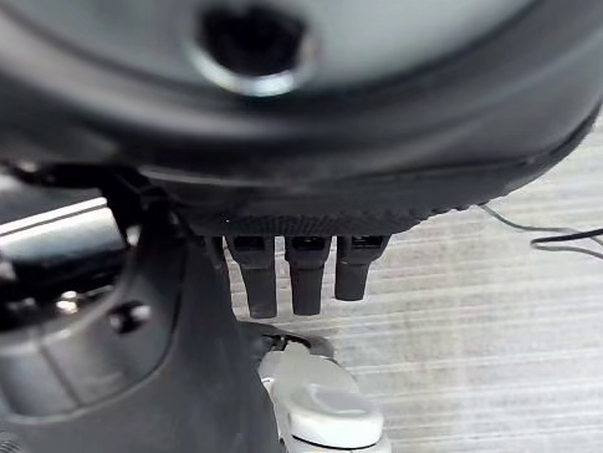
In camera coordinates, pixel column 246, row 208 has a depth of 7.6 centimetres.
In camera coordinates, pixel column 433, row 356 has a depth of 59.2 centimetres.
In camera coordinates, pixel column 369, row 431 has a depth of 30.7 centimetres.
